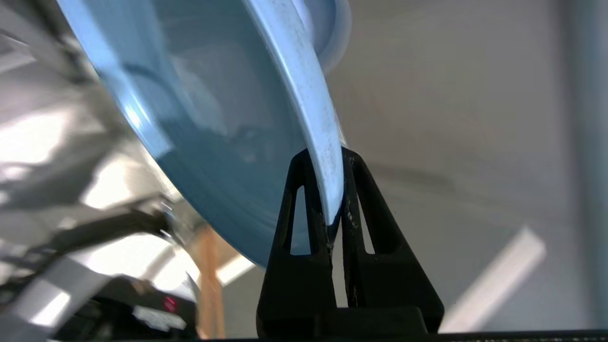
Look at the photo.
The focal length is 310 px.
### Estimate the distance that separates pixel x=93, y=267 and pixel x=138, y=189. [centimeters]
25.9 centimeters

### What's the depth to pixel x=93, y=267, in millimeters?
574 millimeters

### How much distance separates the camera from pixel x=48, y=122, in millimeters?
705 millimeters

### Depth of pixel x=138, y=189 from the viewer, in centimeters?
79.4 centimeters

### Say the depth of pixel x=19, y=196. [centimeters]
69.5 centimeters

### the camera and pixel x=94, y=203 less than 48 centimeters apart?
no

